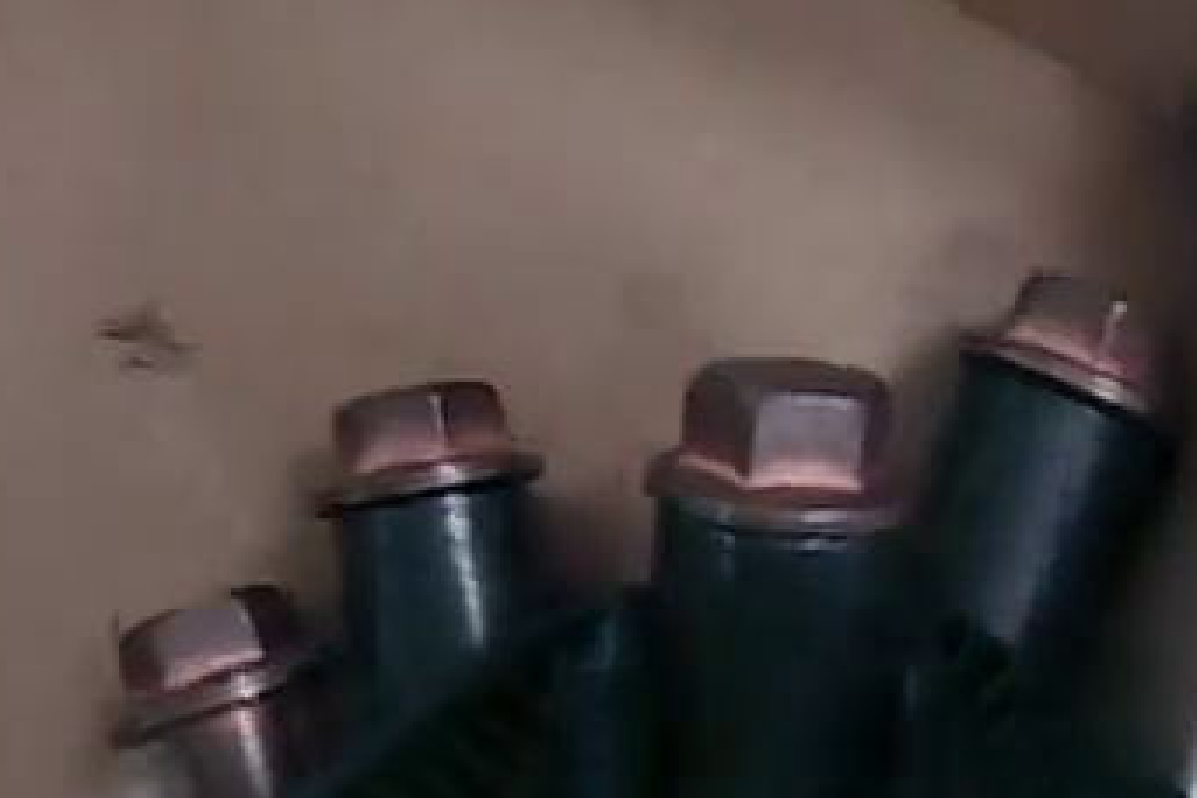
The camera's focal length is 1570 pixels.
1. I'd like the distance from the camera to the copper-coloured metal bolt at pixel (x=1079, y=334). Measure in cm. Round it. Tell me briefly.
Maybe 14 centimetres.
